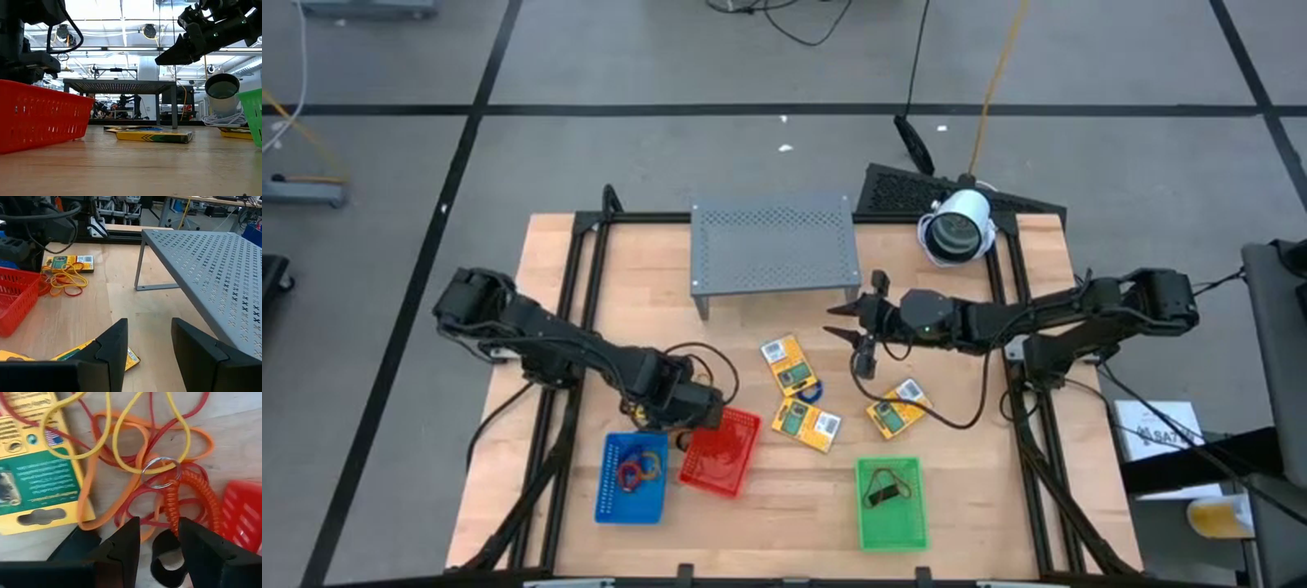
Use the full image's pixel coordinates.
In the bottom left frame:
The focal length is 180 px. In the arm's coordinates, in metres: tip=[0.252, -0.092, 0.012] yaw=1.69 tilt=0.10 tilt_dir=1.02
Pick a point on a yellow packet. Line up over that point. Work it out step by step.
Yellow packet: pixel (20, 468)
Spot straight below the gripper: (156, 508)
Gap right in the picture ≈ -0.082 m
Gap up in the picture ≈ 0.033 m
Picture right, in the arm's axes = (cos(yaw), sin(yaw)) = (cos(1.69), sin(1.69)) = (-0.119, 0.993)
Picture up, in the arm's axes = (-sin(yaw), cos(yaw)) = (-0.993, -0.119)
Move = gap right * picture right + gap up * picture up = -0.082 * (-0.119, 0.993) + 0.033 * (-0.993, -0.119) = (-0.023, -0.085) m
New position = tip + move = (0.252, -0.092) + (-0.023, -0.085) = (0.229, -0.177) m
Length of the move = sqrt((-0.023)^2 + (-0.085)^2) = 0.088 m
Lined up before moving (within 0.02 m)? 0.088 >= 0.02, so no
